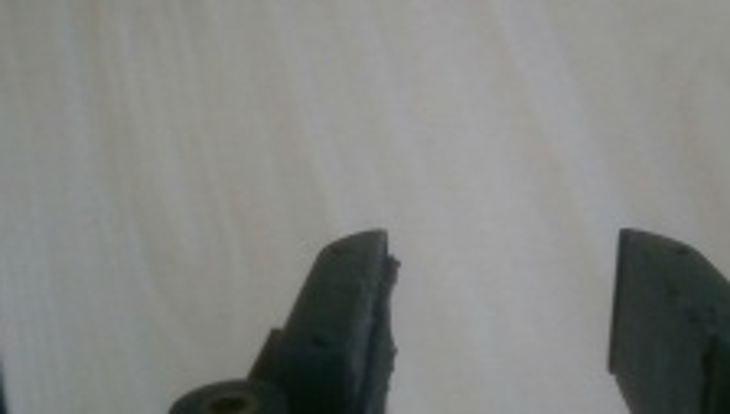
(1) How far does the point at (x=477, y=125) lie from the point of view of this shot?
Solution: 25.1 centimetres
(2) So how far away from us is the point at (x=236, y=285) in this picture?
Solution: 23.2 centimetres
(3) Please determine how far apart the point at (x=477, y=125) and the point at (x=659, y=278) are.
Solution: 17.3 centimetres
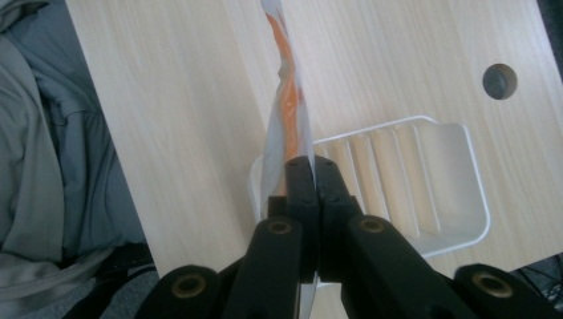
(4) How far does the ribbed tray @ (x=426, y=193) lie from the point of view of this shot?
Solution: 33.4 centimetres
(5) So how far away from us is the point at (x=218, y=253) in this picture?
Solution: 37.0 centimetres
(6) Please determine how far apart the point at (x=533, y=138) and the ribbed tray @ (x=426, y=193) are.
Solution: 19.6 centimetres
